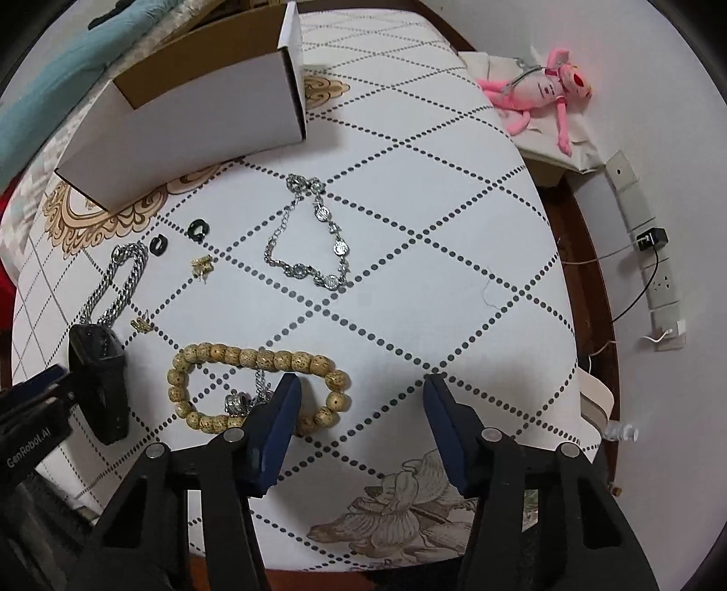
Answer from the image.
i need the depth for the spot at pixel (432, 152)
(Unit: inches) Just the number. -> 5.9
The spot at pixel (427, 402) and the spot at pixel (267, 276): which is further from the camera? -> spot at pixel (267, 276)
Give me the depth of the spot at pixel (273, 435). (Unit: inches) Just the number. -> 3.0
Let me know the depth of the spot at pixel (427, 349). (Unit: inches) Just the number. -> 5.0
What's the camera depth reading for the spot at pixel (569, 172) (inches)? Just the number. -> 21.3
